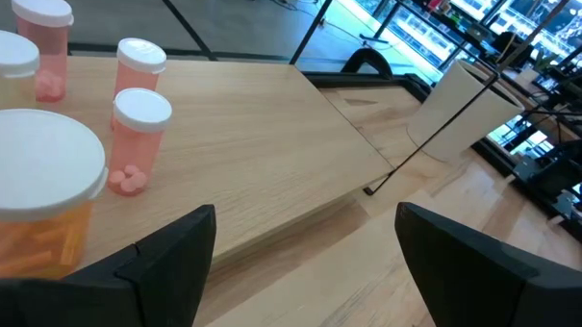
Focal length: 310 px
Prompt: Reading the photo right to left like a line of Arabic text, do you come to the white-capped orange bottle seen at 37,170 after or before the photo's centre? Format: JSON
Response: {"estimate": "after"}

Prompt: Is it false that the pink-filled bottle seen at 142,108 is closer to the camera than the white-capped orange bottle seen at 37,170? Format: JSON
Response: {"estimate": "yes"}

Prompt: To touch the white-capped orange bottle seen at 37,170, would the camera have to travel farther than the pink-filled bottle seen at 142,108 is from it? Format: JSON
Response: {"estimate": "no"}

